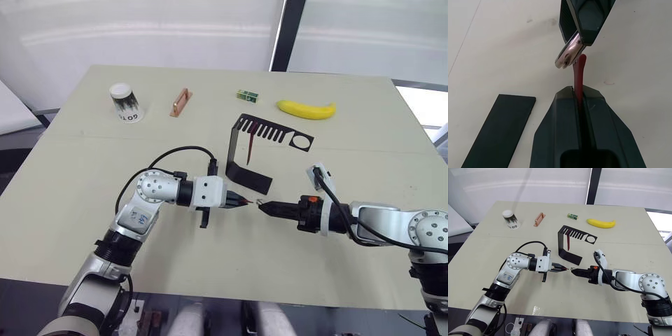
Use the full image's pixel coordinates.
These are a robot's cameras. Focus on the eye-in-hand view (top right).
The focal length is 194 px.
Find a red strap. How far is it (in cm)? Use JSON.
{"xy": [578, 76], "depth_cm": 8.3}
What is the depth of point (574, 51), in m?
0.10
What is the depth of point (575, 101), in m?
0.08
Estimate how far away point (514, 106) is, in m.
0.22
